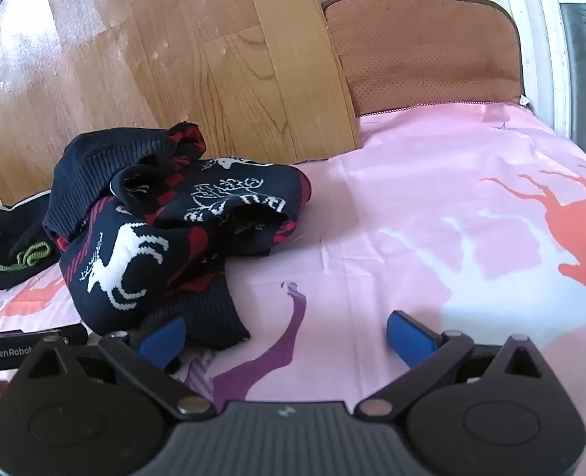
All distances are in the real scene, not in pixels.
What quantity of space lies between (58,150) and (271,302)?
56.0 centimetres

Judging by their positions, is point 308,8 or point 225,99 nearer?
point 308,8

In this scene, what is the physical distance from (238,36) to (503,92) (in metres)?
0.480

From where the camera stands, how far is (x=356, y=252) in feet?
0.646

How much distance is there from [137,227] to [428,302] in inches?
6.83

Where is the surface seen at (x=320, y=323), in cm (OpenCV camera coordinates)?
(1.4, 4.3, 15.3)

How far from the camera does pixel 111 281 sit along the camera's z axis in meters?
0.170

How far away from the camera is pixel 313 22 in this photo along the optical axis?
1.022 ft

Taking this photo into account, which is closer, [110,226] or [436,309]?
[436,309]

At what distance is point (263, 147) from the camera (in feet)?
1.347

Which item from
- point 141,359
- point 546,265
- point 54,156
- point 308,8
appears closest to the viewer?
point 141,359

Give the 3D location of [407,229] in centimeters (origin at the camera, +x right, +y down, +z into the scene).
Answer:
(8.0, -0.6, 20.4)

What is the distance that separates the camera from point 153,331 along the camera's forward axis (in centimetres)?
10.0

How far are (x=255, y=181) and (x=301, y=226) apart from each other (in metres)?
0.050

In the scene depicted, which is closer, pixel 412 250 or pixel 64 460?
pixel 64 460

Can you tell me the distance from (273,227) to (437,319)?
0.397 feet

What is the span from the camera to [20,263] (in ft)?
1.075

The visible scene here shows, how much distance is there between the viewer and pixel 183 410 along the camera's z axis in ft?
0.172

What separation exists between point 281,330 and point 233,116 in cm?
33.8

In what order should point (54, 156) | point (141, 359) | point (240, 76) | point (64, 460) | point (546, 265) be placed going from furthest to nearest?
point (54, 156), point (240, 76), point (546, 265), point (141, 359), point (64, 460)

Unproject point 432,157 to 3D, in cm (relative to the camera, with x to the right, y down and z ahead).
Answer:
(14.9, -8.6, 29.9)

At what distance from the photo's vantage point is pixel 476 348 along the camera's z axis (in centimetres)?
7.9

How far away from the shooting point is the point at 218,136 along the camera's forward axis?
418 millimetres
